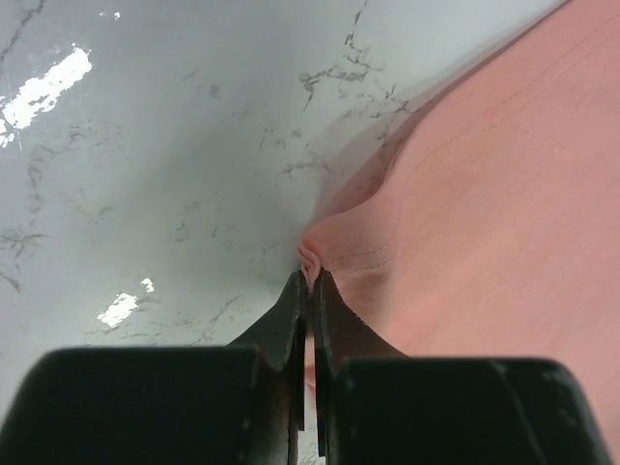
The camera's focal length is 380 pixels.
Is the spot at (483, 307) more in the foreground than the spot at (378, 26)? Answer yes or no.
No
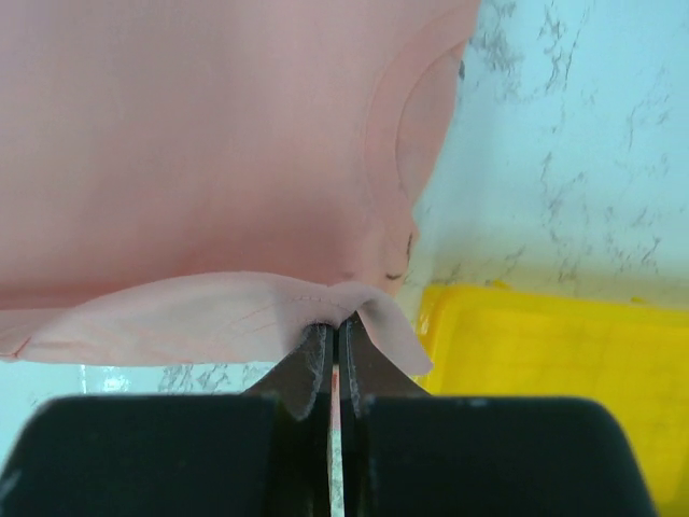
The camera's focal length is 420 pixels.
Is the spot at (470, 83) more in the foreground than the spot at (58, 59)? Answer yes or no.
No
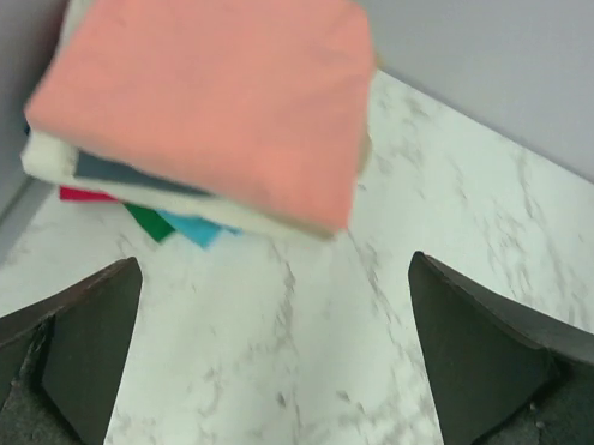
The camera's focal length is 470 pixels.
Is the spot at (473, 167) more in the foreground than the spot at (565, 329)? Answer yes or no.
No
